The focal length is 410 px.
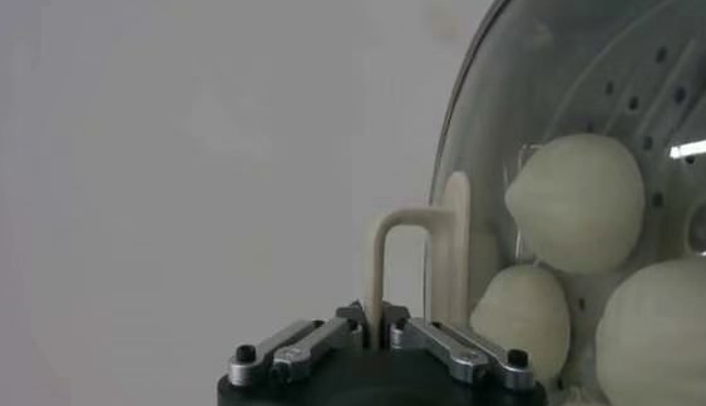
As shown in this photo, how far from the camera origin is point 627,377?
0.146 metres

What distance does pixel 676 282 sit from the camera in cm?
14.4

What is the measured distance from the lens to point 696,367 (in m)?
0.126

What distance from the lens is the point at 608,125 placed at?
23.5 cm

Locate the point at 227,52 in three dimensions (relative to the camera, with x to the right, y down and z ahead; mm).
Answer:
(-163, -197, 539)

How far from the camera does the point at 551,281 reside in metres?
0.247

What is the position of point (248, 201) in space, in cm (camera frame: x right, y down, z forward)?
(-13.2, -0.2, 52.3)

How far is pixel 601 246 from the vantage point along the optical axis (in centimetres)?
20.8

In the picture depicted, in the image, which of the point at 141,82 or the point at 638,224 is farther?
the point at 141,82

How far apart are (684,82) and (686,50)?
0.045 feet

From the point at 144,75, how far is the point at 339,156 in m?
0.270

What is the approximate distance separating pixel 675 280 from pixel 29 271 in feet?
2.054

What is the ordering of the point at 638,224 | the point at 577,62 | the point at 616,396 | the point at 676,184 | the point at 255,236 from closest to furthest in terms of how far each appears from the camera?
1. the point at 616,396
2. the point at 676,184
3. the point at 638,224
4. the point at 577,62
5. the point at 255,236

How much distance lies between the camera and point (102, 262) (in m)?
0.506

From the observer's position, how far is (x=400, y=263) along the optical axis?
52.7cm

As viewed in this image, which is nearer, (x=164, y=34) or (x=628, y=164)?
(x=628, y=164)

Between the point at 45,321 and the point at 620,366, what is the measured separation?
0.592 metres

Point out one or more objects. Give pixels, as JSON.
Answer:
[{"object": "glass lid", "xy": [605, 90]}]
